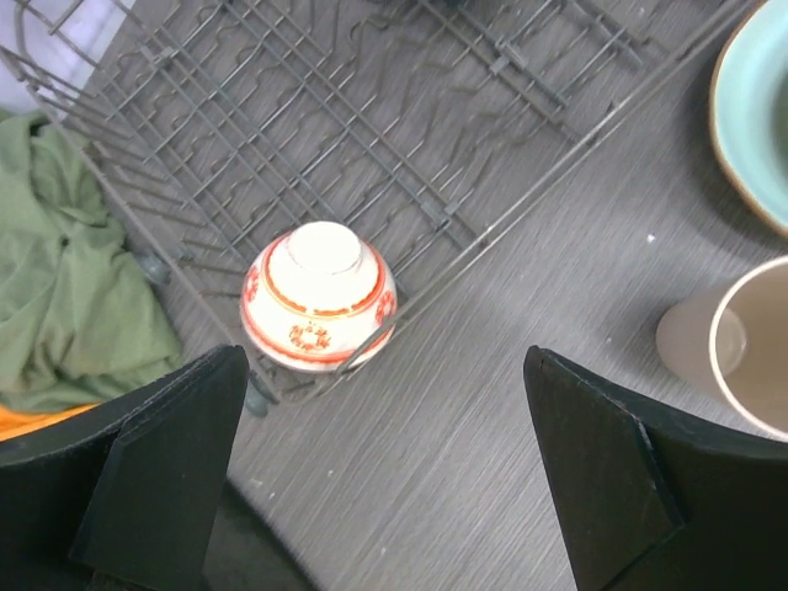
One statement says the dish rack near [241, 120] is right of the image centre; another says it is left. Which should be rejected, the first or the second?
The first.
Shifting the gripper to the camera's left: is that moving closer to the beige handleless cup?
No.
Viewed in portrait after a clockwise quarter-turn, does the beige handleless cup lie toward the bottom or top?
Bottom.
